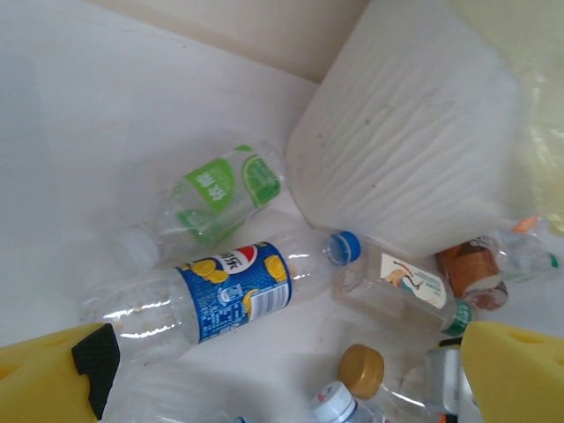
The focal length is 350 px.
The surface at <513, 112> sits 0.188 meters from the camera.
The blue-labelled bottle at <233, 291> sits 0.236 meters from the camera.
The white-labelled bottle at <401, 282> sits 0.309 meters from the camera.
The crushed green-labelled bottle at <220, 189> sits 0.272 meters from the camera.
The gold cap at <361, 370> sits 0.281 meters from the camera.
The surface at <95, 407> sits 0.085 meters from the camera.
